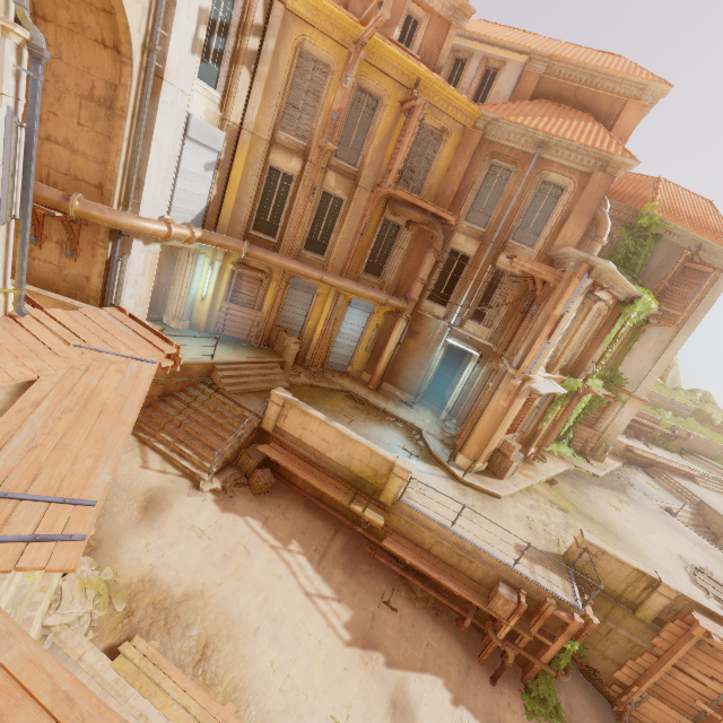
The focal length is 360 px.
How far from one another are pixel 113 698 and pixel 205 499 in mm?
4735

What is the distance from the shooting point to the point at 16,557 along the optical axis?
345cm

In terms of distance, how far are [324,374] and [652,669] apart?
15.5 m

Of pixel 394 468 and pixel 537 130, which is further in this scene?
pixel 537 130

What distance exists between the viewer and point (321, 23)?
1223 cm

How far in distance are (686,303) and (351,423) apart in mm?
18167

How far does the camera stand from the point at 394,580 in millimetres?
11570

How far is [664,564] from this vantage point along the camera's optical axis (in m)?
14.5

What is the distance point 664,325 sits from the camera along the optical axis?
62.0 ft

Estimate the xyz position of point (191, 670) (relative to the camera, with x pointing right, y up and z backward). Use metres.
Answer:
(-3.57, -6.48, -7.59)

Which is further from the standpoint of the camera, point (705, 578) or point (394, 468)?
point (705, 578)

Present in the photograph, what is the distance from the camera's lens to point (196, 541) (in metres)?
9.87

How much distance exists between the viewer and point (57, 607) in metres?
7.18

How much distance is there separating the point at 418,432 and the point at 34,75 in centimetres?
1521

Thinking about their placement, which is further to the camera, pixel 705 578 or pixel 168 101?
pixel 705 578

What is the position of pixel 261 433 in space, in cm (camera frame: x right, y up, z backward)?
(-354, -254, -1280)

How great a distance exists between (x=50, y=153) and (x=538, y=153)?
1659cm

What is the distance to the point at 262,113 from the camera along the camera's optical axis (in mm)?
12969

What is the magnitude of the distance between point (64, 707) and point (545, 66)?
23891mm

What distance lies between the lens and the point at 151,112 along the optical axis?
32.9 feet

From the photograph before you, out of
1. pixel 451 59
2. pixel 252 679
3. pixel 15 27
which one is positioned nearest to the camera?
pixel 15 27

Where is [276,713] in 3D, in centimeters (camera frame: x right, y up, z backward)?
(-184, -760, -781)

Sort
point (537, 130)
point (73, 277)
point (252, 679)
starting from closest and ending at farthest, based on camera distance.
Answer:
point (252, 679) → point (73, 277) → point (537, 130)
